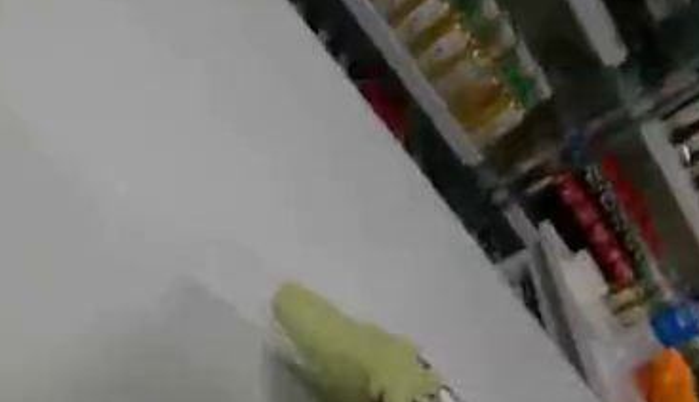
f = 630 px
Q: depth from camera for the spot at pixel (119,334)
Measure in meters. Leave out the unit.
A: 0.209
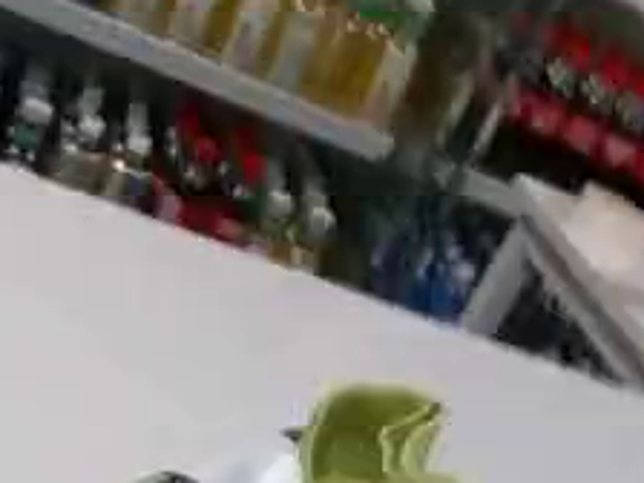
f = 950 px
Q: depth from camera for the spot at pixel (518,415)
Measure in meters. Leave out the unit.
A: 0.617
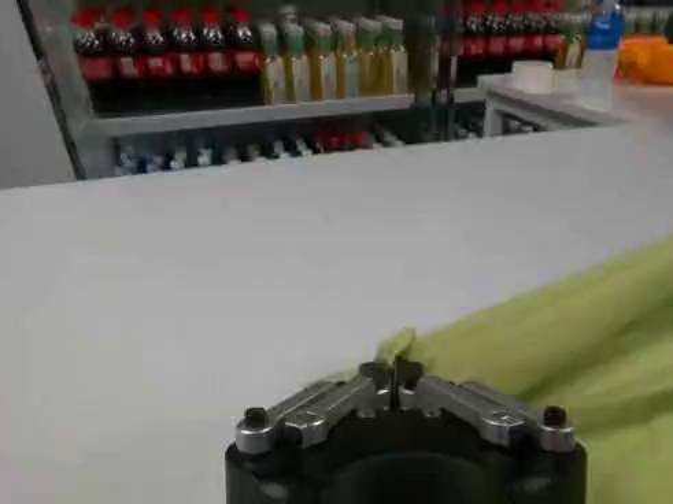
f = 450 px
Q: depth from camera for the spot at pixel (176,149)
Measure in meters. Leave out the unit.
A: 1.401
